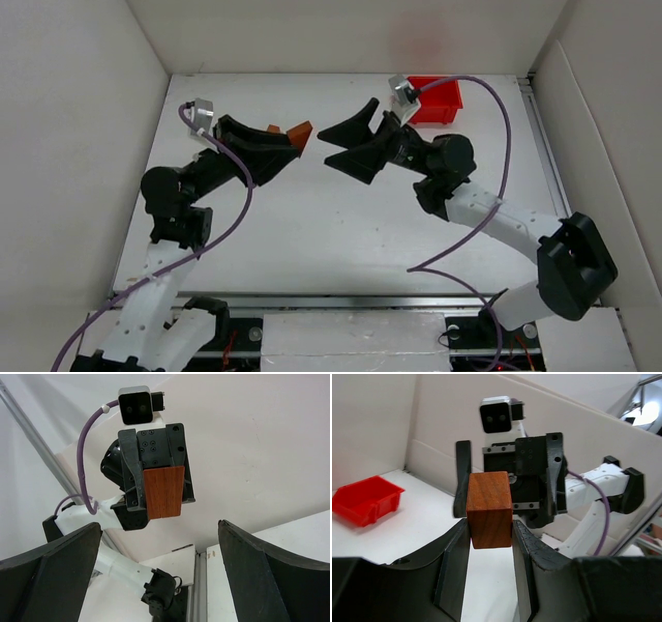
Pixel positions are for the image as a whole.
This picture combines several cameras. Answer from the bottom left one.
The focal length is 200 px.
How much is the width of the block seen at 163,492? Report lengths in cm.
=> roughly 3.1cm
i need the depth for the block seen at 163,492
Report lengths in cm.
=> roughly 16.8cm
